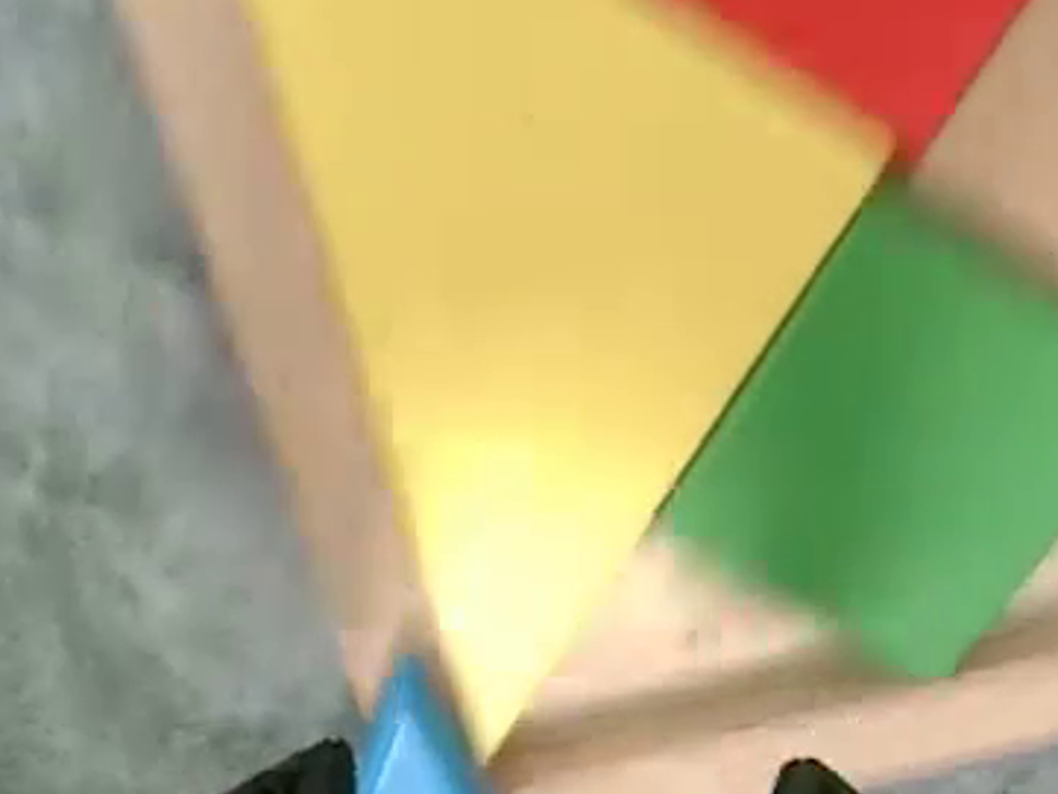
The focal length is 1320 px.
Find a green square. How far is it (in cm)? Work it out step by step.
Pixel: (939, 408)
Edge pixels: (810, 607), (1031, 279)
Span in the image = sqrt((1031 - 810)^2 + (607 - 279)^2) = 396 px
True span ≈ 3.7 cm
Distance = focal length * true span / span in the image = 1320 * 3.7 / 396 = 12.3 cm
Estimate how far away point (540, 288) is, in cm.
12.2
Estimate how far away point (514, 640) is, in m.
0.137
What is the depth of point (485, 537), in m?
0.133
